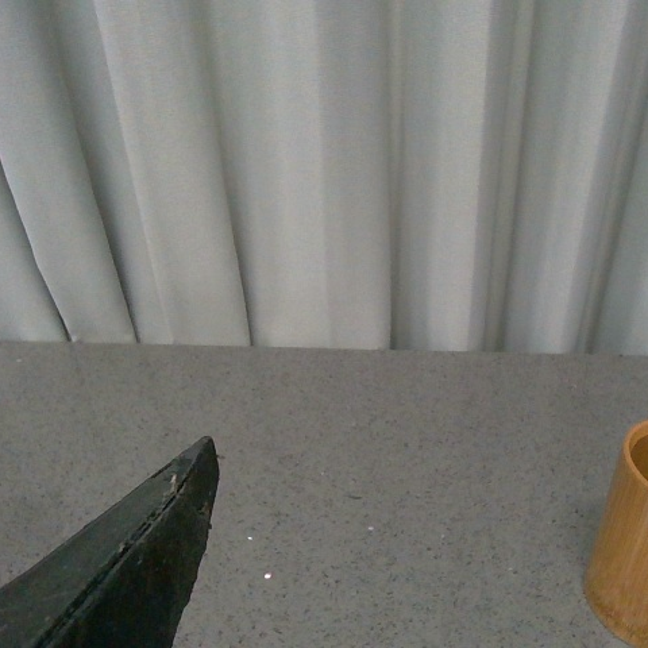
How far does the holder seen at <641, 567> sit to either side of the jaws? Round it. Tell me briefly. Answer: Something like 14cm to the right.
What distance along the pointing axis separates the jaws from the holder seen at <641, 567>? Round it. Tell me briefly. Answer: Approximately 13cm.
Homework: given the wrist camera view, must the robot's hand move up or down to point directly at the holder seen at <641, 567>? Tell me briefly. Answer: That's a move down.
